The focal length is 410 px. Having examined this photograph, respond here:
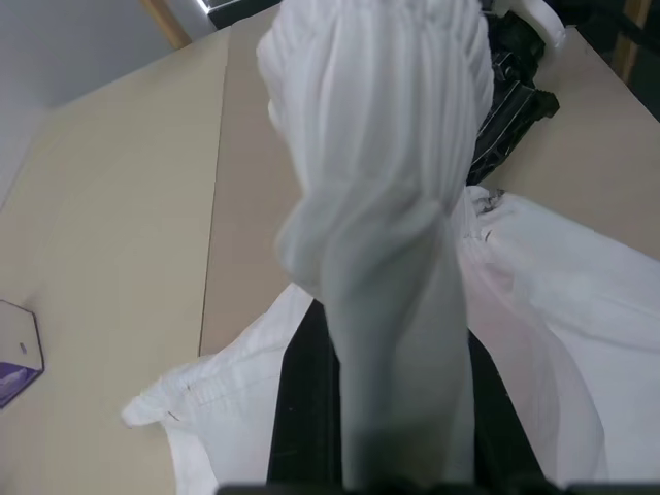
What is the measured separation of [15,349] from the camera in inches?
14.79

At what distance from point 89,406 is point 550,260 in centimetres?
37.2

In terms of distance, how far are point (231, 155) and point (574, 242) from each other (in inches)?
13.57

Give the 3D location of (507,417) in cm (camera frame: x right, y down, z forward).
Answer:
(3.0, 2.7, 6.5)

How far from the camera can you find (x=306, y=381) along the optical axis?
66mm

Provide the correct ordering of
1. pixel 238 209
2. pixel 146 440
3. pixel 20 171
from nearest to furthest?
1. pixel 146 440
2. pixel 238 209
3. pixel 20 171

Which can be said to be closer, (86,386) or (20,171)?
(86,386)

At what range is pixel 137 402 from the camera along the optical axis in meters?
0.299

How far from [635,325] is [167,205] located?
420 millimetres

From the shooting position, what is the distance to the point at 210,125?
49.7 cm

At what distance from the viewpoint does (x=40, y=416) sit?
0.354 m

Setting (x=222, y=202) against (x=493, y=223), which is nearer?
(x=493, y=223)

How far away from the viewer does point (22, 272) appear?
483mm

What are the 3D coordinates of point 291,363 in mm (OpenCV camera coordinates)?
(-6, 20, 70)

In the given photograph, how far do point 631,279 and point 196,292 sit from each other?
319 millimetres

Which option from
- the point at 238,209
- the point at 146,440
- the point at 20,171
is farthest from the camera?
the point at 20,171

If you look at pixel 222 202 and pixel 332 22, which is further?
pixel 222 202

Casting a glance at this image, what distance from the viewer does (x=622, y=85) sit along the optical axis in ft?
0.991

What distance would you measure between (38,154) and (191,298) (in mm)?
496

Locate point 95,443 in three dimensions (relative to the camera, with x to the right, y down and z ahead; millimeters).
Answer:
(-180, 154, 314)

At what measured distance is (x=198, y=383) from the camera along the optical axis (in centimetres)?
27.8

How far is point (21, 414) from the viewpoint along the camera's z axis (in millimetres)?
365

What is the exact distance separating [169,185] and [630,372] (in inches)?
17.56
